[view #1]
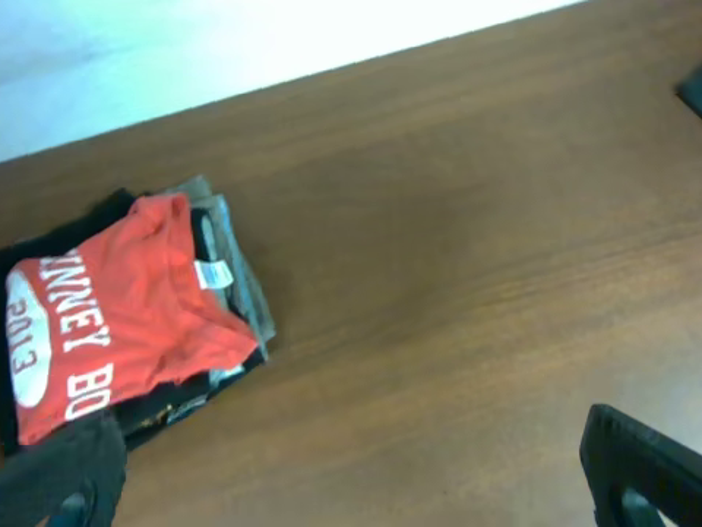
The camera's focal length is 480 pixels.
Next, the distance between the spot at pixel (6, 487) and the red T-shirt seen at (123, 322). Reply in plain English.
They're about 46.0 centimeters apart.
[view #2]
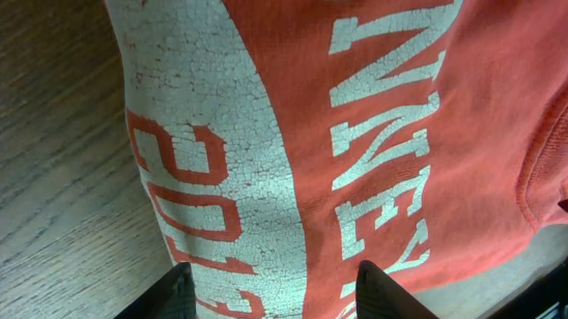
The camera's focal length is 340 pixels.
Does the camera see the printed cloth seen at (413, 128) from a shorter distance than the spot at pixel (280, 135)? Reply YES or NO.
NO
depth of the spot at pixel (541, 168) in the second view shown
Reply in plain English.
About 16.6 centimeters.
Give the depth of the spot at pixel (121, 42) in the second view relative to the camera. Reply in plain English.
6.4 centimeters.
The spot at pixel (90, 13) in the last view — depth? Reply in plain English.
Estimated at 9.5 centimeters.
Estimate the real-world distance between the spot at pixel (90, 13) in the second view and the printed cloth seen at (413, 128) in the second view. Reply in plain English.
Approximately 10.0 centimeters.
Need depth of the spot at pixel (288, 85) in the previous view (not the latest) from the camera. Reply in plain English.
Roughly 70.4 centimeters from the viewpoint.
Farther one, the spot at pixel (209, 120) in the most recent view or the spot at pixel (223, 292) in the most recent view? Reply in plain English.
The more distant is the spot at pixel (223, 292) in the most recent view.
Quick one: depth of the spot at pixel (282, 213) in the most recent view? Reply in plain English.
The camera is 8.8 centimeters from the spot at pixel (282, 213) in the most recent view.
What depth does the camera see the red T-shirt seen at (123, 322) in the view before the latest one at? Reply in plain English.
Looks like 48.6 centimeters.
